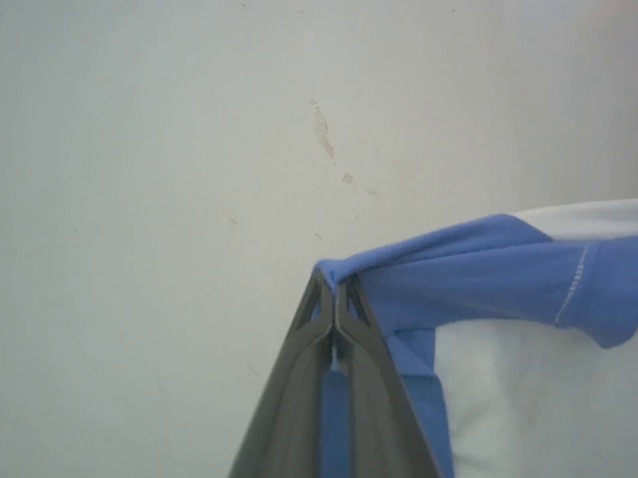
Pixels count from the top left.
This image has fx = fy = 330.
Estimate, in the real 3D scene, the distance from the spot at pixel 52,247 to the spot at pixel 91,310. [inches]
approximately 3.5 in
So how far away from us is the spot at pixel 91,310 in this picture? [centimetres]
approximately 42.2 cm
